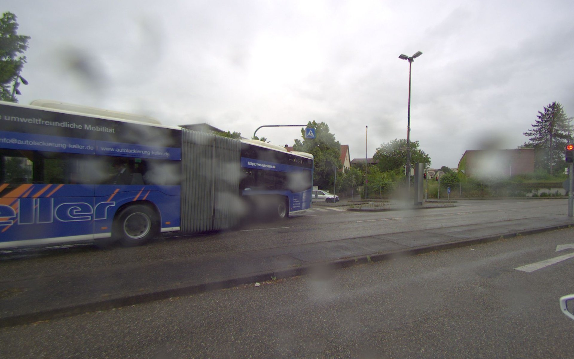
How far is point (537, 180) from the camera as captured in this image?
38.5 m

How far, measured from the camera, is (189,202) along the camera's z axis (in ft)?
25.6

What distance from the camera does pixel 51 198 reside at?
577 centimetres

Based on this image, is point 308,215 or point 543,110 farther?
point 543,110

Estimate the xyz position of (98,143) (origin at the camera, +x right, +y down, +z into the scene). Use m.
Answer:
(-4.09, -0.78, 6.29)

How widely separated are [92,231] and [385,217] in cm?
1064

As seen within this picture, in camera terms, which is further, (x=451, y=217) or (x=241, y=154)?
(x=451, y=217)

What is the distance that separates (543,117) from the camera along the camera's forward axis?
214 feet

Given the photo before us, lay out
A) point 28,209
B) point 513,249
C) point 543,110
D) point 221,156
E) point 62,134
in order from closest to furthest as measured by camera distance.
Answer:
point 28,209 < point 62,134 < point 513,249 < point 221,156 < point 543,110

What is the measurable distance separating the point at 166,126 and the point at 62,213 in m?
2.81

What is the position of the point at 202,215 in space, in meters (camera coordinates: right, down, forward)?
(-2.39, 0.90, 8.12)

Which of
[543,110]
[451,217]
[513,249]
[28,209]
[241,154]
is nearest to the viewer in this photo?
[28,209]

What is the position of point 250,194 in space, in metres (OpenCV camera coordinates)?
(-1.29, 0.41, 9.86)

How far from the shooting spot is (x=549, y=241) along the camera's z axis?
758cm

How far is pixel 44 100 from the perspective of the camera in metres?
5.67

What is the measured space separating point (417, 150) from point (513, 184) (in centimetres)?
4121

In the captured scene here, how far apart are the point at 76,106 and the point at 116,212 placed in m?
2.30

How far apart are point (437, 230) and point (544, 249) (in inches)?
89.6

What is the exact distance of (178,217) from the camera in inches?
299

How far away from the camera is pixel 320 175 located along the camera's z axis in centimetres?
4444

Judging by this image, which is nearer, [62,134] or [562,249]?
[62,134]

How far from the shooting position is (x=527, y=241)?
25.1 feet

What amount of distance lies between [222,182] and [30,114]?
437cm
